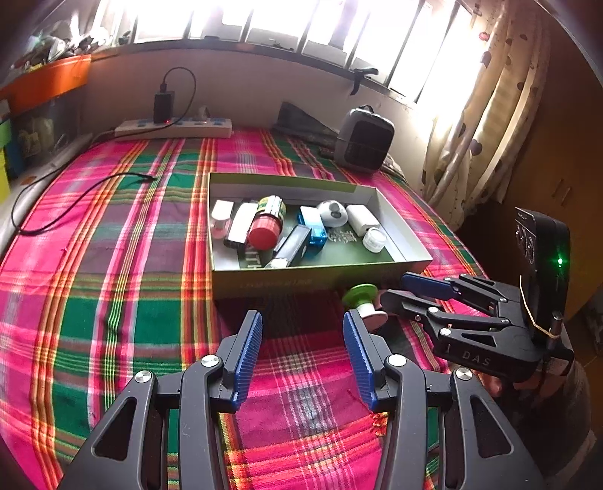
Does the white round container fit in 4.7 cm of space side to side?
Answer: Yes
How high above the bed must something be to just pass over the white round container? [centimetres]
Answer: Its top is 2.0 cm up.
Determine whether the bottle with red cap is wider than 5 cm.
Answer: No
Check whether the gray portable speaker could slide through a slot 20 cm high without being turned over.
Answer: Yes
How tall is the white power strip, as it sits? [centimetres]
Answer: It stands 2.4 cm high.
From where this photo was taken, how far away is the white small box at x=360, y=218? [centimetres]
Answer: Looks like 28.1 cm.
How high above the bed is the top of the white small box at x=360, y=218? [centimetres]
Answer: It reaches 2.4 cm.
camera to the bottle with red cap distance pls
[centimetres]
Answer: The camera is 20.4 cm from the bottle with red cap.
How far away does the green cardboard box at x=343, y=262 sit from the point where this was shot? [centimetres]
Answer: 24.8 cm or so.
